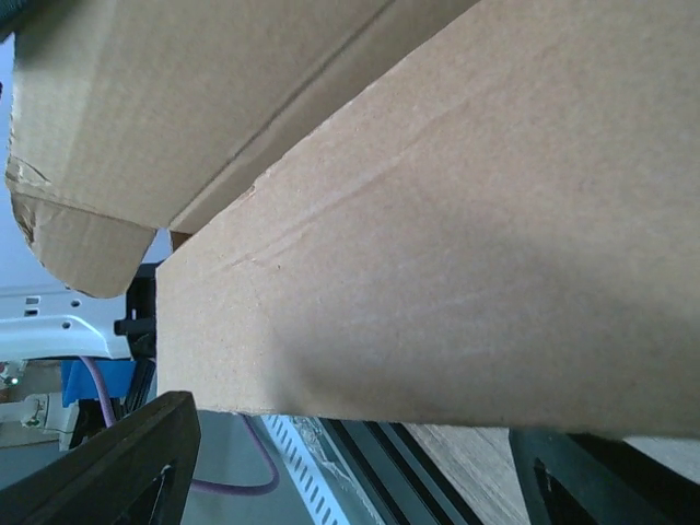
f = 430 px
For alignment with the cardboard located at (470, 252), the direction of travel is right.
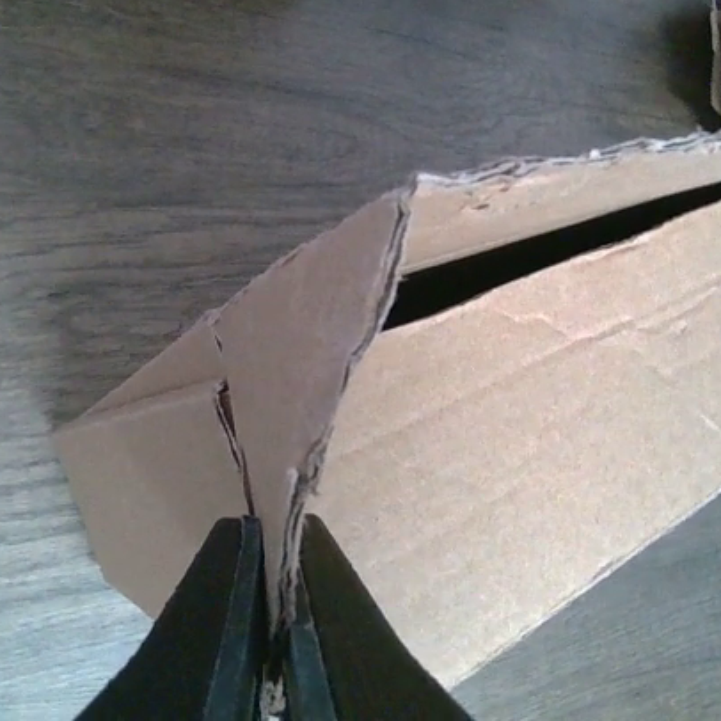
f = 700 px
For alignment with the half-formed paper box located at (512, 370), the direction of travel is right.
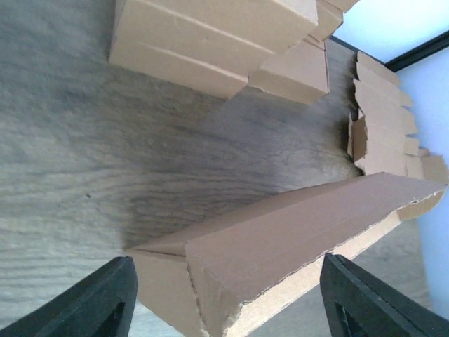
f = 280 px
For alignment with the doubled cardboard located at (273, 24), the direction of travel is right.
